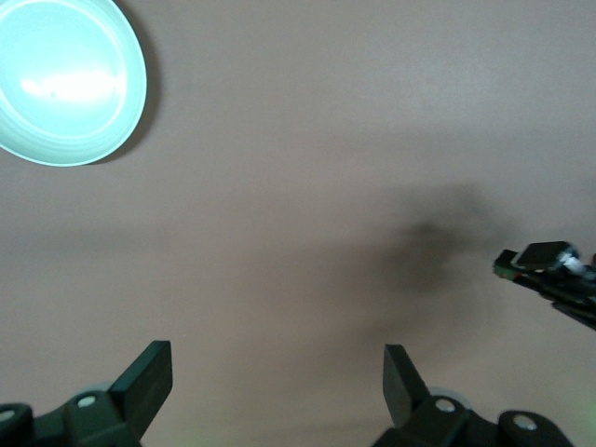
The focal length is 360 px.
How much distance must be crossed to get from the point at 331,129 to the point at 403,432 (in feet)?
1.30

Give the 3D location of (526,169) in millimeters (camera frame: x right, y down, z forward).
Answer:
(308, -80, 489)

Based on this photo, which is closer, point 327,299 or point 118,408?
point 118,408

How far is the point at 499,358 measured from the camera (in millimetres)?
582

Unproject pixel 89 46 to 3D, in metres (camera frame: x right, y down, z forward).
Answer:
(-0.229, -0.196, 0.387)

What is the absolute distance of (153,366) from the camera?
13.2 cm

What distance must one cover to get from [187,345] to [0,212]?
287mm

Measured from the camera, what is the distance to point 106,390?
0.381 ft

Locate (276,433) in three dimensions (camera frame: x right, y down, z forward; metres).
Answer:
(-0.040, 0.332, 0.578)

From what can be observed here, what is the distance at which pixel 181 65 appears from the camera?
40.6 cm

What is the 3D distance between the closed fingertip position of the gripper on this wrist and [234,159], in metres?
0.32

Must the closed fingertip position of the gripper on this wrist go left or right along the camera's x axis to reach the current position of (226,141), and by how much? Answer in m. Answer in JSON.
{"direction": "left", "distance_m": 0.079}

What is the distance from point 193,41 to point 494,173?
0.41 metres

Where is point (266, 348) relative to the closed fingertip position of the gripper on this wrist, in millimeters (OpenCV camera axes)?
(-40, 116, 365)

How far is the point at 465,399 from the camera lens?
0.60m

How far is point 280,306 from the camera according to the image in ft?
1.68

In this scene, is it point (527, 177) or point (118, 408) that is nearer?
point (118, 408)

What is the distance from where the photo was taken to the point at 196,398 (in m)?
0.54

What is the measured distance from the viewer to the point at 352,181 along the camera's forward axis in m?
0.47

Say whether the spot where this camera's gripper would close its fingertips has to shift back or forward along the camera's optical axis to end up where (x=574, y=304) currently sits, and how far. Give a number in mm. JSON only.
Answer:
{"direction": "forward", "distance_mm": 167}

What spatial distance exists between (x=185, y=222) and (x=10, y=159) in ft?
0.69

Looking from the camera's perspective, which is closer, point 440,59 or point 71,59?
point 71,59

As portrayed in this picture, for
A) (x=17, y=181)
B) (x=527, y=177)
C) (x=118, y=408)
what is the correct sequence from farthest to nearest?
(x=527, y=177) → (x=17, y=181) → (x=118, y=408)

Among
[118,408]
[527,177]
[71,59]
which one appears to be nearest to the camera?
[118,408]

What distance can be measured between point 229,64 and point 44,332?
16.95 inches

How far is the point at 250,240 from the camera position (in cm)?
47.7

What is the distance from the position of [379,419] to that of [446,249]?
0.31 metres
